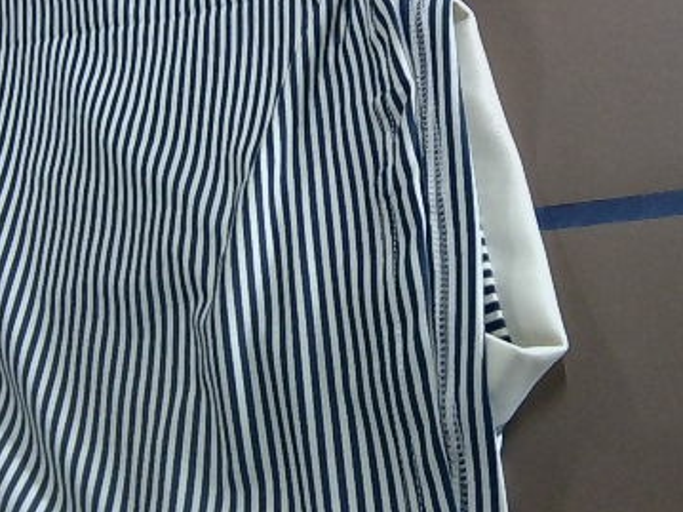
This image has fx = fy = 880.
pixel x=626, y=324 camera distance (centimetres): 32
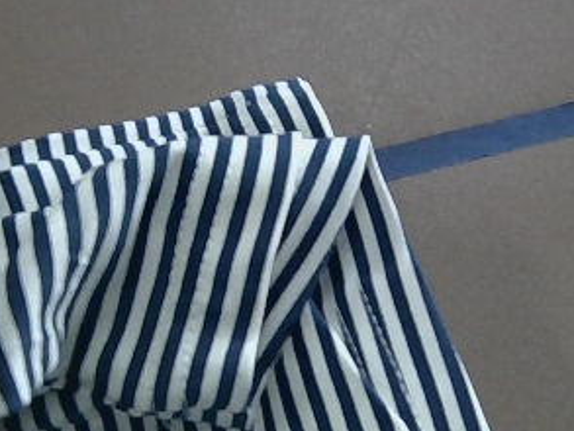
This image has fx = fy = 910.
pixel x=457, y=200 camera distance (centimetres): 23
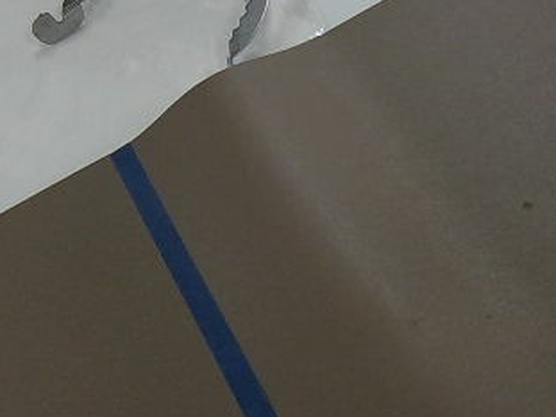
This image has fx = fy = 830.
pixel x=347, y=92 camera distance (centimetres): 34
